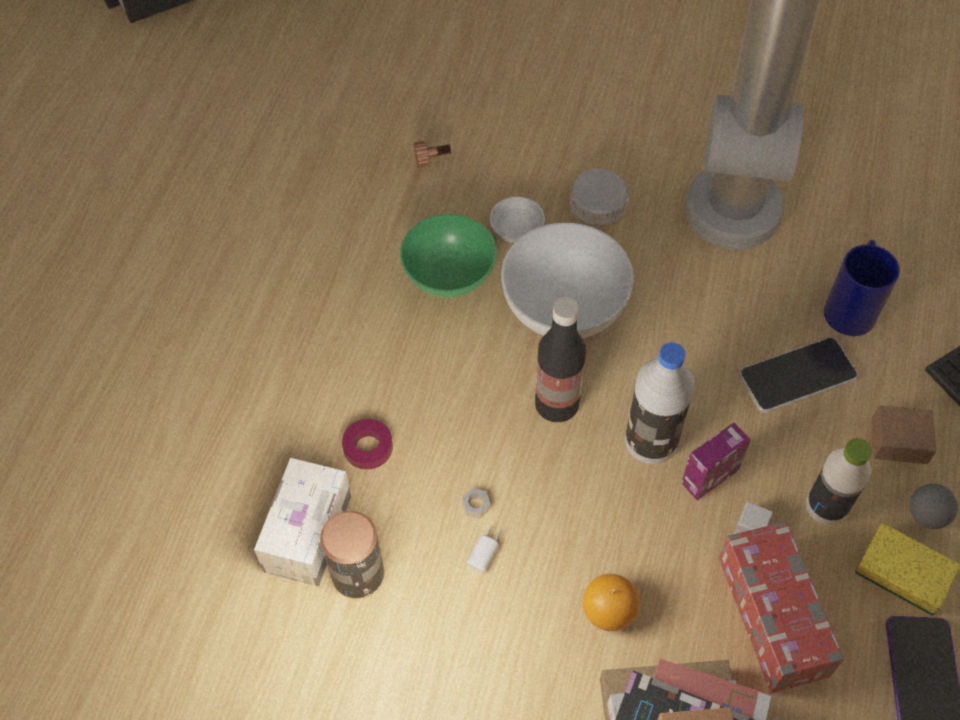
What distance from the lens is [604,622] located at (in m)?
1.435

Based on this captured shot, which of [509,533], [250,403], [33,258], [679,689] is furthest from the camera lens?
[33,258]

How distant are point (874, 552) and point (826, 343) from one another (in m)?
0.316

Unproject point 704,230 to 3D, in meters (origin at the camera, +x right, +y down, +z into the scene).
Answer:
(0.324, -0.187, 1.759)

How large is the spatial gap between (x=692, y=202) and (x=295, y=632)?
82.5 centimetres

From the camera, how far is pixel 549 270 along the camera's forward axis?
5.694ft

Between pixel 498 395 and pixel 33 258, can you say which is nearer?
pixel 498 395

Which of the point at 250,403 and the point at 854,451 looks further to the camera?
the point at 250,403

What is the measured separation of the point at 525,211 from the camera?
1.797 meters

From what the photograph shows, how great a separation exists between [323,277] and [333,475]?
36.2 centimetres

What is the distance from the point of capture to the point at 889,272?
1640mm

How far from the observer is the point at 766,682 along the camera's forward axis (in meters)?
1.440

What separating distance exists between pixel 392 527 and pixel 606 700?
13.63 inches

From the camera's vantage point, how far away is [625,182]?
1.795m

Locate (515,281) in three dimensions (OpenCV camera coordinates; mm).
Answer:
(50, -110, 1704)

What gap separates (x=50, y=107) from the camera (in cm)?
192.4

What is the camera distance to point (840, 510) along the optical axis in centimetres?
150.5
